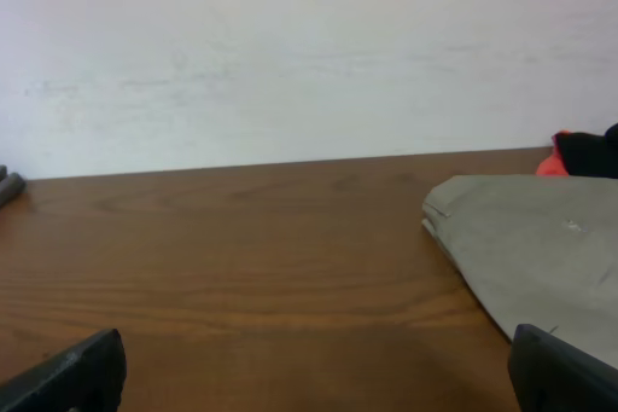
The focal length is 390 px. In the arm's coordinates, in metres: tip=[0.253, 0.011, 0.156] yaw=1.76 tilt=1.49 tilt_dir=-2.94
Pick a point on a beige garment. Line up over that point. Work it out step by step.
Beige garment: at (576, 249)
Where the gripper would land: below the image
Error right in the image: about 0.200 m
Error up in the image: about 0.200 m
Image right, in the arm's axes = (cos(yaw), sin(yaw)) = (cos(1.76), sin(1.76)) = (-0.188, 0.982)
Image up, in the arm's axes = (-sin(yaw), cos(yaw)) = (-0.982, -0.188)
Move = error right * image right + error up * image up = 0.200 * (-0.188, 0.982) + 0.200 * (-0.982, -0.188) = (-0.234, 0.159) m
New position = tip + move = (0.253, 0.011) + (-0.234, 0.159) = (0.019, 0.170) m
Distance to move = sqrt((-0.234)^2 + 0.159^2) = 0.283 m
Lined up before the move (within 0.02 m)? 0.283 >= 0.02, so no
